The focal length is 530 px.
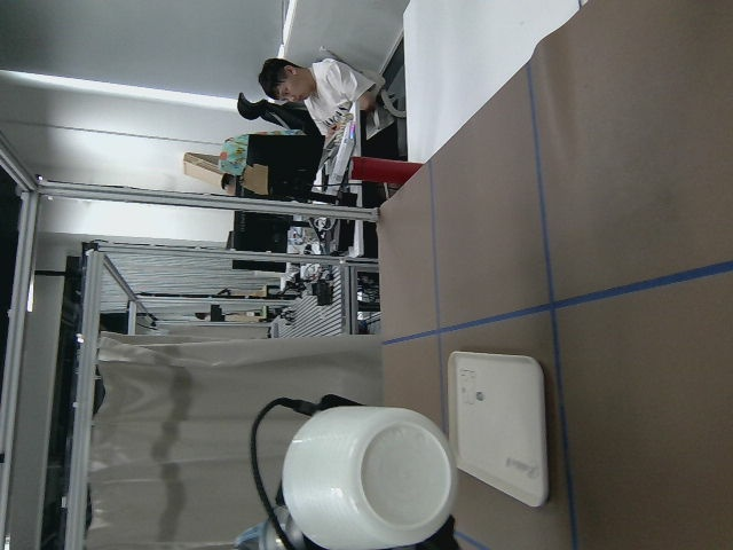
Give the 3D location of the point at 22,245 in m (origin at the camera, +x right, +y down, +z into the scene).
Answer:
(-0.852, -0.068, 1.303)

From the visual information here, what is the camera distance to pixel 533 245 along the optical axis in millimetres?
826

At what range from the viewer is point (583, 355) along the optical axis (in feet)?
2.32

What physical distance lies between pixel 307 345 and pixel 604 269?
1464mm

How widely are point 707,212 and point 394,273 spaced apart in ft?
3.11

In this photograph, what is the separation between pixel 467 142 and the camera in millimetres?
1055

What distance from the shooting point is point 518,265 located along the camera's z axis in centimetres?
86.3

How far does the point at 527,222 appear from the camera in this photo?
842 mm

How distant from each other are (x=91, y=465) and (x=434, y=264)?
140.4cm

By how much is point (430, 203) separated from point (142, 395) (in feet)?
4.26

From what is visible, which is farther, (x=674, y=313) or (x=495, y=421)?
(x=495, y=421)

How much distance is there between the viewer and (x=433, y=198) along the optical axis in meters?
1.21

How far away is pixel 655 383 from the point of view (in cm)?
59.2

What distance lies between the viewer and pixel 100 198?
1414 millimetres

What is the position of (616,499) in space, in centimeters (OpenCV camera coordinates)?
(30.1, 27.3, 63.9)

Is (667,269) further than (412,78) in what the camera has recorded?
No

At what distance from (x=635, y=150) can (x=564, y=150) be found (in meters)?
0.14

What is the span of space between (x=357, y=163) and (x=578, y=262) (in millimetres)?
836

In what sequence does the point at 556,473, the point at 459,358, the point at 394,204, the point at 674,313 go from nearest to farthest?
the point at 674,313 < the point at 556,473 < the point at 459,358 < the point at 394,204

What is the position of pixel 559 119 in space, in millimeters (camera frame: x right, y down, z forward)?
(280, -225, 774)

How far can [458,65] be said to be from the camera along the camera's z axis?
1.34m

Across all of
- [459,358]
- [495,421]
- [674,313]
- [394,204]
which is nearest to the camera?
[674,313]

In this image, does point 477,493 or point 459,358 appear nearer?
point 477,493
